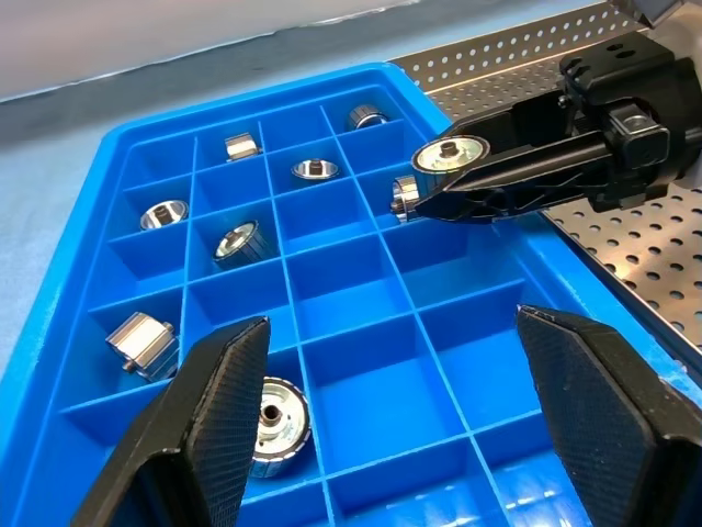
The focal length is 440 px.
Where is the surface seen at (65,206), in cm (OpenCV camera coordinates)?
(-24.0, -5.1, 35.7)

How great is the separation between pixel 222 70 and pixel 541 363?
0.528 meters

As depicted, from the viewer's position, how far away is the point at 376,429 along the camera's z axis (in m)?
0.182

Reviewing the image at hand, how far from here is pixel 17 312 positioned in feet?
0.902

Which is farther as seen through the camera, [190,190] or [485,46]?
[485,46]

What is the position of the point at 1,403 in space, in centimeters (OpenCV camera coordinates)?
(-12.7, 4.9, 15.5)

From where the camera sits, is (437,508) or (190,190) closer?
(437,508)

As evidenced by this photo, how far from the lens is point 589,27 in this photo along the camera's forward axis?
0.448 m

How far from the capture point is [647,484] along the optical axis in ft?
0.199

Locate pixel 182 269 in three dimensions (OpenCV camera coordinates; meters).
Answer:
(-0.103, 0.001, 0.260)

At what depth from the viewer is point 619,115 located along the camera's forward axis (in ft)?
0.487

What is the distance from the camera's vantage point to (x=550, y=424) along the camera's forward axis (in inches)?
3.54

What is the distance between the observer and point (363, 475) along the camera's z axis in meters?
0.144

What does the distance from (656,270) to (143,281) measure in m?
0.294

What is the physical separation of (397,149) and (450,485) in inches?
8.31

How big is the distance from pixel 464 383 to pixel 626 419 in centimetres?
13.0

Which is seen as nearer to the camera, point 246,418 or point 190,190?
point 246,418

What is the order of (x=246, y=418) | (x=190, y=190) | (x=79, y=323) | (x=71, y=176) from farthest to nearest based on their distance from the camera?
1. (x=71, y=176)
2. (x=190, y=190)
3. (x=79, y=323)
4. (x=246, y=418)

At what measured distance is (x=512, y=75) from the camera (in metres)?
0.436

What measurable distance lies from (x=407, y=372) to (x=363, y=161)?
0.157 metres

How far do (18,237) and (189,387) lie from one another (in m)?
0.359

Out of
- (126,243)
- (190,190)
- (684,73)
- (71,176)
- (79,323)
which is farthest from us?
(71,176)

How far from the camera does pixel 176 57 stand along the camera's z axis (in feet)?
1.847
